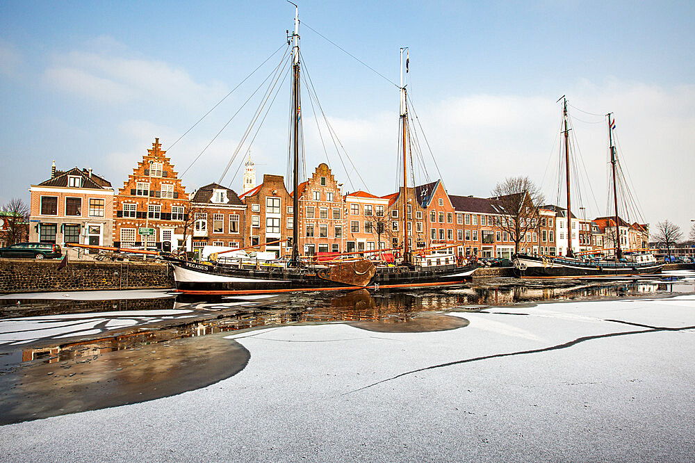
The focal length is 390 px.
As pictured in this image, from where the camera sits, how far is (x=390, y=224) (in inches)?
2387

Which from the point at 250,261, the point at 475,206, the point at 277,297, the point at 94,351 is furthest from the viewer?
the point at 475,206

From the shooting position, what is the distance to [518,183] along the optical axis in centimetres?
5925

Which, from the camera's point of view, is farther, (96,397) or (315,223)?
(315,223)

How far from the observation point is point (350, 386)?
19.5 ft

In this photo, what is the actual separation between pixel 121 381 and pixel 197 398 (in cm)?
176

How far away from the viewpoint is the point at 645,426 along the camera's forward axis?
448 centimetres

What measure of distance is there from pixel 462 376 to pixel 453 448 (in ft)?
7.95

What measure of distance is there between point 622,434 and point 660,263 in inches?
2202

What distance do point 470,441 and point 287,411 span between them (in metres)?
2.26

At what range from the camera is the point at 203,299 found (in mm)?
22391

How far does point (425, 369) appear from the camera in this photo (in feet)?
22.3

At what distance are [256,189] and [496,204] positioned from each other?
43.5 m

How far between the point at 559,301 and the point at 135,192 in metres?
44.8

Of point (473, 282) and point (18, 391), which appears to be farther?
point (473, 282)

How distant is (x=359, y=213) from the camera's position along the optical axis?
59.0 m

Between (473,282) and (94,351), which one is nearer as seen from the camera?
(94,351)

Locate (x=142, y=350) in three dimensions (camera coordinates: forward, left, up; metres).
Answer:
(8.62, 4.58, -2.66)

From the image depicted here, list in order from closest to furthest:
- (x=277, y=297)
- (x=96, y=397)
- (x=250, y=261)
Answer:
(x=96, y=397), (x=277, y=297), (x=250, y=261)

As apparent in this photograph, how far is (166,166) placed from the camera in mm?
47156

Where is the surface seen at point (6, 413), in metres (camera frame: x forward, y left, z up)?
(4.97, 4.39, -2.34)

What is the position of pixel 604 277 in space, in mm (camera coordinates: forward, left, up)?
(43625, -29072, -5218)

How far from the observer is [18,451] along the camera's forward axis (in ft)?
13.0
